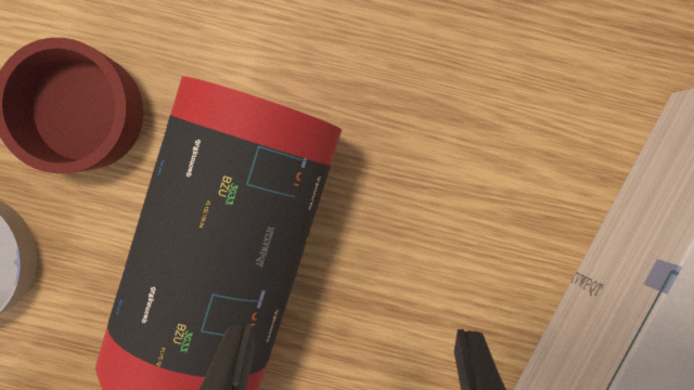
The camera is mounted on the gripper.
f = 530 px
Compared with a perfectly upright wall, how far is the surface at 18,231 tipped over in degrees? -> 5 degrees
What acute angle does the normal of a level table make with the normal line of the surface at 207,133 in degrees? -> 16 degrees
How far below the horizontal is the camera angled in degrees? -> 87 degrees
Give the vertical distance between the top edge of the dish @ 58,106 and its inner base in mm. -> 19 mm
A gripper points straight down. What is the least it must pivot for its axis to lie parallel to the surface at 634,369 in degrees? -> 90 degrees
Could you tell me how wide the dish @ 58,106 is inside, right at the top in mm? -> 48 mm
